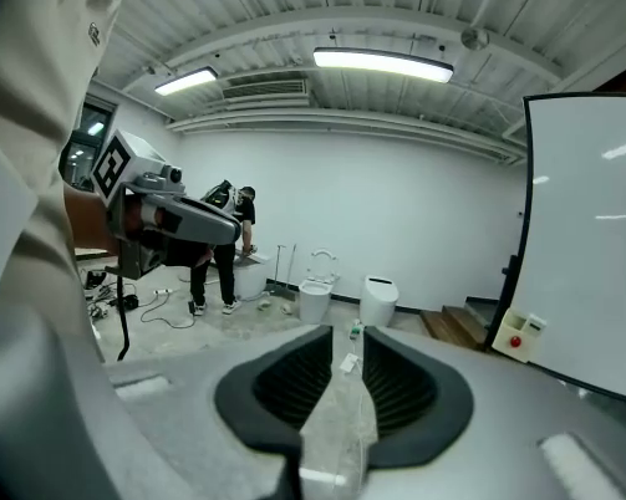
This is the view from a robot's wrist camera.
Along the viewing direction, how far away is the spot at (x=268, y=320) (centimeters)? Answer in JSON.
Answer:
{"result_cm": 204.2}
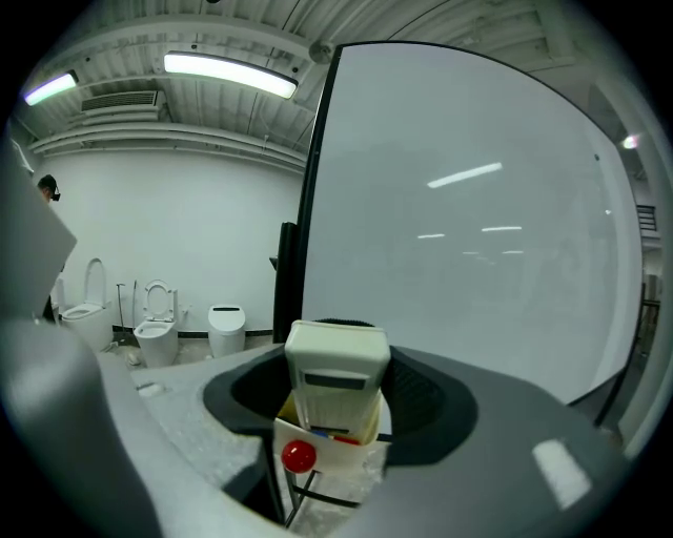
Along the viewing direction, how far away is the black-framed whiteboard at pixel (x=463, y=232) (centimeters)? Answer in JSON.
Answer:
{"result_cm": 15.7}
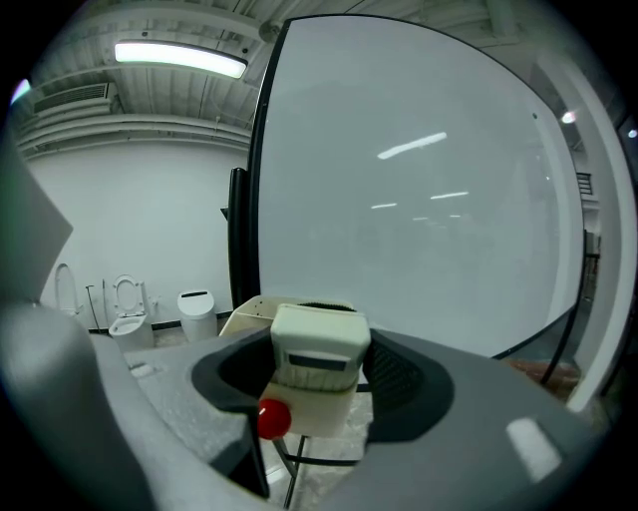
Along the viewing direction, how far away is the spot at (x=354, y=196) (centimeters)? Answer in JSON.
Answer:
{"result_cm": 15.9}
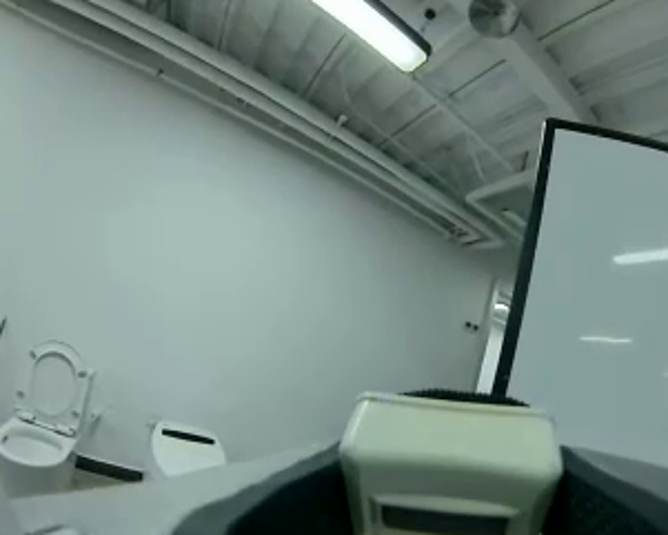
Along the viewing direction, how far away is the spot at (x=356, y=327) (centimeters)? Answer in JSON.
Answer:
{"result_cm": 265.3}
